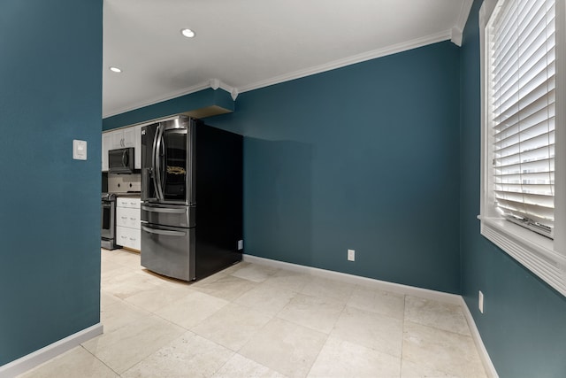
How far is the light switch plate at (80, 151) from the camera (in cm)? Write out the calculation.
Opposite edges: (79, 139), (79, 160)
True span ≈ 13.7 cm
Span in pixels = 160 - 139 = 21 px
Focal length ≈ 240 px
Depth = focal length × true span / span in pixels = 240 × 13.7 / 21 = 156.6 cm
